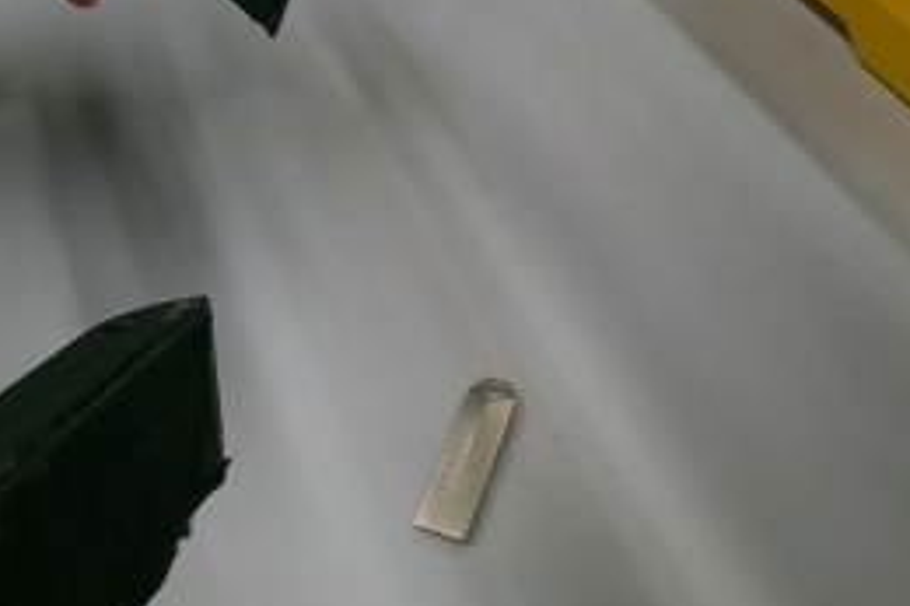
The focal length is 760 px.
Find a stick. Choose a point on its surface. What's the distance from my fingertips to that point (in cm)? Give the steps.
Where the fingertips would meet: pixel (570, 310), depth ≈ 11.2 cm
Stick: pixel (467, 460), depth ≈ 17.8 cm
Ahead = object depth − fingertip depth = 17.8 − 11.2 = 6.6 cm
Right of the fingertips ≈ -1.9 cm
Down from the fingertips ≈ 3.9 cm
Straight-line distance = √(ahead² + right² + down²) = √(6.6² + (-1.9)² + 3.9²) = 7.9 cm
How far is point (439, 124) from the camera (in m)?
0.24
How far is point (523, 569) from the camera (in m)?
0.17
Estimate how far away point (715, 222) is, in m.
0.21
